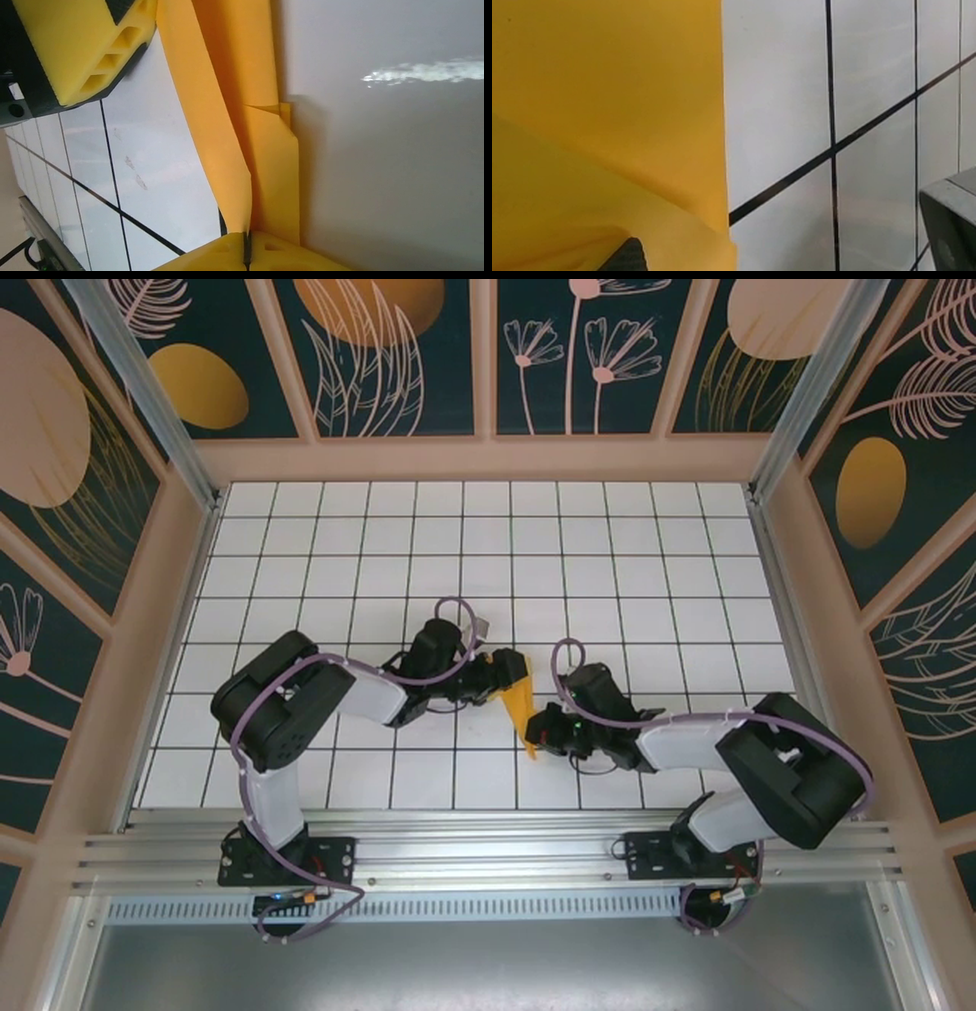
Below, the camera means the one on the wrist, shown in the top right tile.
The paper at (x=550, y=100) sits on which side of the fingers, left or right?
Left, I think.
